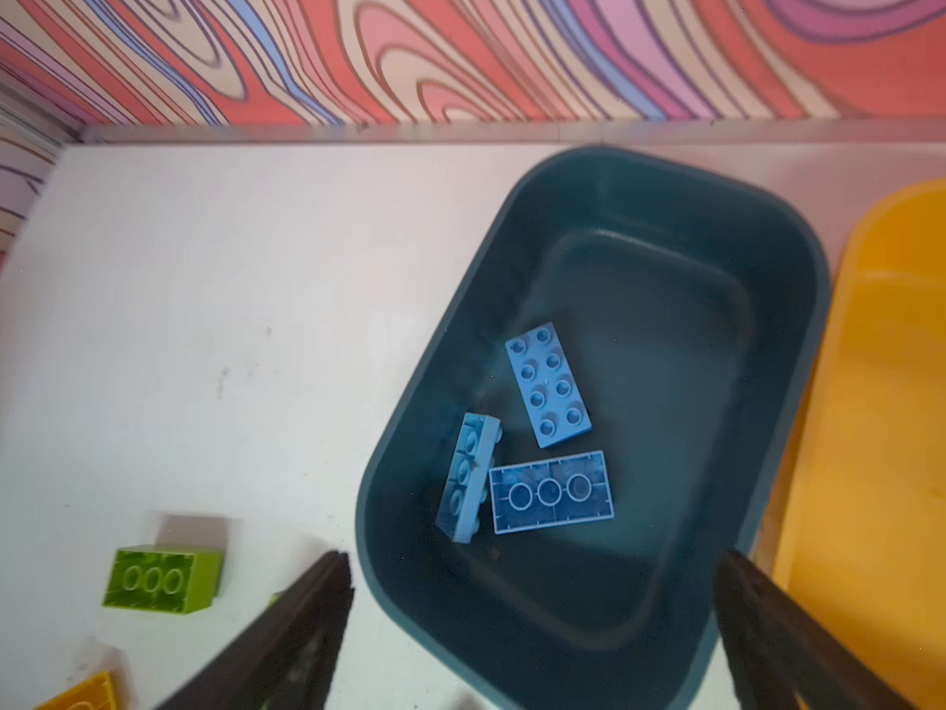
Quick question, how long is the blue lego at (556, 491)? I need it in centimeters. Roughly is fine. Digits only.
6
Judging from the image, how far is the blue brick at (465, 491) from the blue lego at (556, 491)? I need it in centimeters. Roughly is fine. Digits only.
5
